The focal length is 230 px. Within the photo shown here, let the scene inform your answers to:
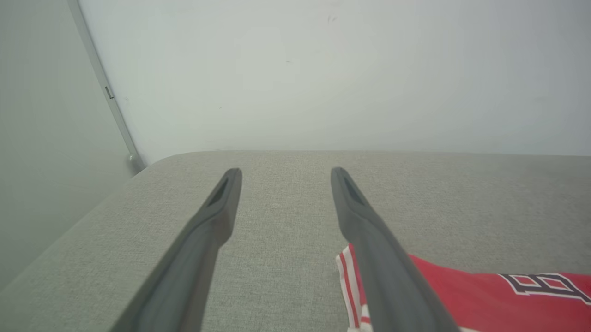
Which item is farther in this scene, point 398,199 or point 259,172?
point 259,172

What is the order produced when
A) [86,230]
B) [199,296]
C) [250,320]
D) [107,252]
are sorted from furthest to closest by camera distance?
[86,230], [107,252], [250,320], [199,296]

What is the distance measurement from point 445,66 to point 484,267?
507 mm

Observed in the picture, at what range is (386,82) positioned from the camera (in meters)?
0.58

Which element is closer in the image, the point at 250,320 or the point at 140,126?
the point at 250,320

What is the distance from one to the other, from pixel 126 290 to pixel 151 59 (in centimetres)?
63.2

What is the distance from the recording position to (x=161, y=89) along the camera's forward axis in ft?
2.21

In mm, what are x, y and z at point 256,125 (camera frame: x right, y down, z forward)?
(-119, -100, 691)

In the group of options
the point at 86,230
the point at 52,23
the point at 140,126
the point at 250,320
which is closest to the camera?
the point at 250,320

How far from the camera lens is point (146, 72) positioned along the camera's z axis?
2.138 ft

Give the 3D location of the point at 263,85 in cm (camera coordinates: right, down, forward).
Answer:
(-8.7, -20.3, 62.9)

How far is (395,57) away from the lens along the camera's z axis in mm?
553

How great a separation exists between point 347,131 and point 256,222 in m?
0.45

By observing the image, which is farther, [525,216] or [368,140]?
[368,140]

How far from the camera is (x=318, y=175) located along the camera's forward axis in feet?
1.26

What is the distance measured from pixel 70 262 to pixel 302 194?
0.996 ft

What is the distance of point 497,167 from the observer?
15.01 inches

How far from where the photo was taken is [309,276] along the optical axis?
0.22m

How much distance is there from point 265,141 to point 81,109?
517 mm

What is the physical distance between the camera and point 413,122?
621mm

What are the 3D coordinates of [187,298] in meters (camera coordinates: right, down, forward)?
(-0.028, 0.037, 0.058)

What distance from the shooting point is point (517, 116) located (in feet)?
1.90

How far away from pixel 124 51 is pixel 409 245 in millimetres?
830
